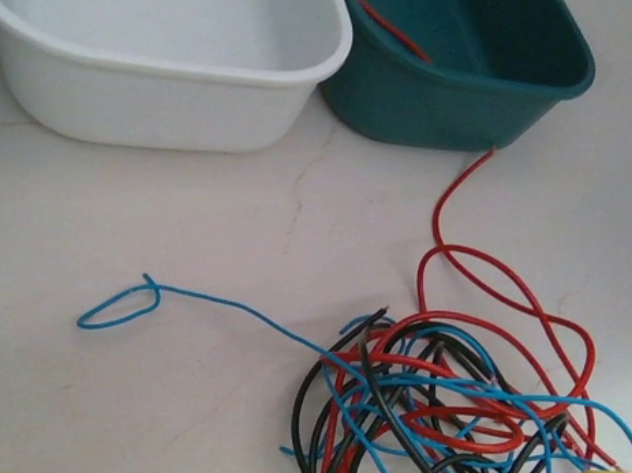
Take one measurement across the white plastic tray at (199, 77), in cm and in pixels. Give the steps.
Actual size ~ 14.2 cm
Edges: (3, 63), (341, 63)
Size in pixels = 341 - 3 = 338 px
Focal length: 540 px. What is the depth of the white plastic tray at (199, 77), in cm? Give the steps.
Distance from the camera = focal length * actual size / size in pixels = 540 * 14.2 / 338 = 22.7 cm
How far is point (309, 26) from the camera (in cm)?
27.9
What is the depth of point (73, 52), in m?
0.192
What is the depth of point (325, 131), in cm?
31.0
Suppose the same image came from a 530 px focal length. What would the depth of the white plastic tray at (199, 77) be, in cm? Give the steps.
Distance from the camera = focal length * actual size / size in pixels = 530 * 14.2 / 338 = 22.3 cm
